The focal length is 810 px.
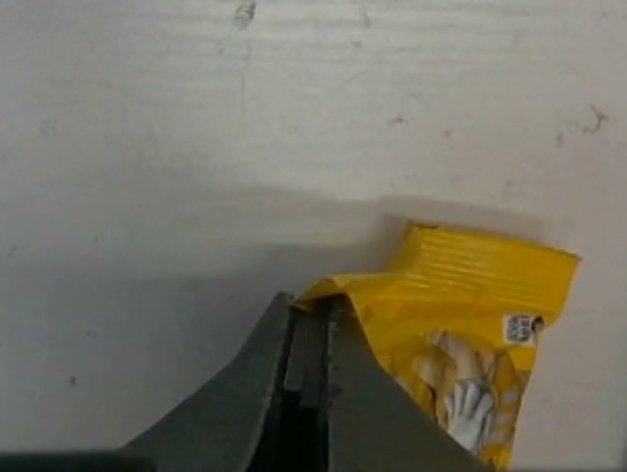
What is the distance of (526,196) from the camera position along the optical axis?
0.16 m

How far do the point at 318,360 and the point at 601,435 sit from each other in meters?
0.10

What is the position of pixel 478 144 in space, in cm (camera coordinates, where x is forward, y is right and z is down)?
(15.7, 3.2, -1.8)

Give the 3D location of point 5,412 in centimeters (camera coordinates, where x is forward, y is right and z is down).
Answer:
(14.6, -5.5, 3.1)

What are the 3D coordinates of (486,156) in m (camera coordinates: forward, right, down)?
(0.159, 0.034, -0.016)

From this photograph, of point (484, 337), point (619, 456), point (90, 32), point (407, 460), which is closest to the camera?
point (407, 460)

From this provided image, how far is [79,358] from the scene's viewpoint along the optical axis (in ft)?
0.48

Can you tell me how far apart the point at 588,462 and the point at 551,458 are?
0.01 meters

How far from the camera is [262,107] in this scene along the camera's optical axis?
14.5 cm

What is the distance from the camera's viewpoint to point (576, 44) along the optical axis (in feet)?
0.52

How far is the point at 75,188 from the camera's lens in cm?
14.0

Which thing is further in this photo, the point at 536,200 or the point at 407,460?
the point at 536,200

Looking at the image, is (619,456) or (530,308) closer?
(530,308)

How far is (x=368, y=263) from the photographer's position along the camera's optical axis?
0.16 meters

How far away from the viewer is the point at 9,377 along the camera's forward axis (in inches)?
5.71

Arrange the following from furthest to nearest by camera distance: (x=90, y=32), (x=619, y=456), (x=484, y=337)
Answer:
(x=619, y=456), (x=484, y=337), (x=90, y=32)

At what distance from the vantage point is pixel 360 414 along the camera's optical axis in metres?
0.09

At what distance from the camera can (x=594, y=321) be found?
0.17 m

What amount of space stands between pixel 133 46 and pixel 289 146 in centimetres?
3.2

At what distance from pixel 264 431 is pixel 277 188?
0.07 meters

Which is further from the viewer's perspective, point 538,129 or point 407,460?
point 538,129

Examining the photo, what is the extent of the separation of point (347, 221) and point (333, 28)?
0.04m
